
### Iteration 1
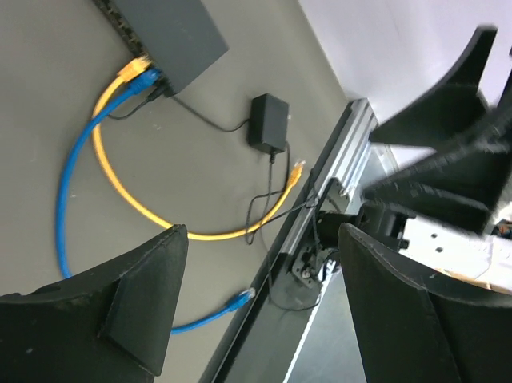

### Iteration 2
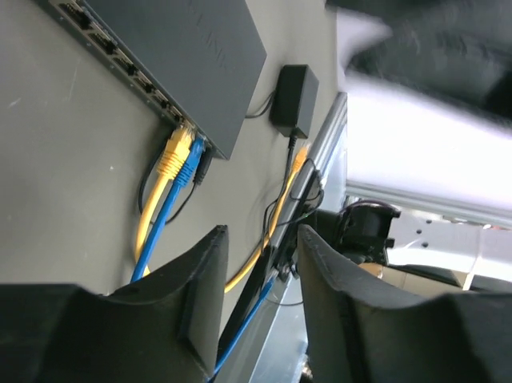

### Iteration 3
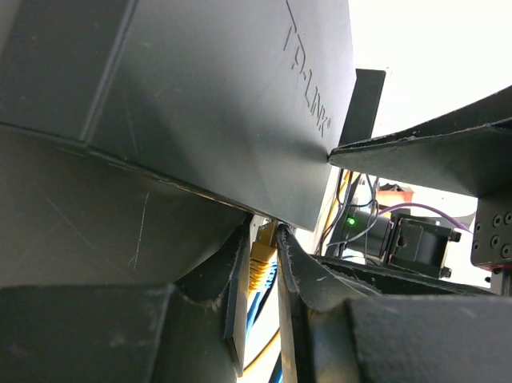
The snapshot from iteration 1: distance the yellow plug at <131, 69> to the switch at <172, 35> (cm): 6
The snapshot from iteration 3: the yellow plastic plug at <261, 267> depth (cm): 14
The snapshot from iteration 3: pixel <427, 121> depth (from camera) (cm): 14
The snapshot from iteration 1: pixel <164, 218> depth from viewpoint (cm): 35
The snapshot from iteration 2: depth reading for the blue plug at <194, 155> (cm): 21
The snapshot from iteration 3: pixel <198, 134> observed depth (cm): 6
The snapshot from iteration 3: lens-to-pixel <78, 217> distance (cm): 7
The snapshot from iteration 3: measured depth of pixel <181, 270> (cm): 12
